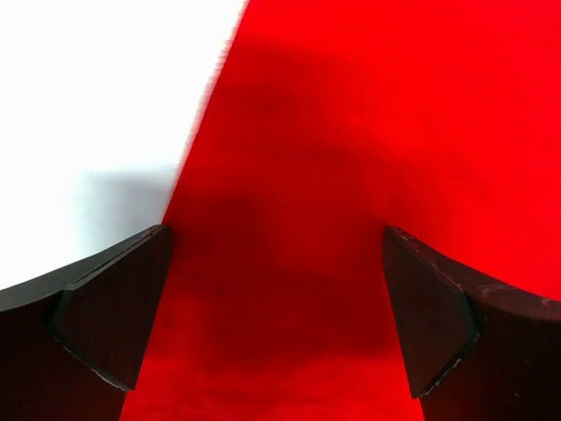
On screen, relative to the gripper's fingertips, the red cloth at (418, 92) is higher.
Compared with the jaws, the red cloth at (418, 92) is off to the right.
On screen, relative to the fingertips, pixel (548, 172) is higher.
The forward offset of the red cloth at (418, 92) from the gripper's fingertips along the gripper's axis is 38 mm.
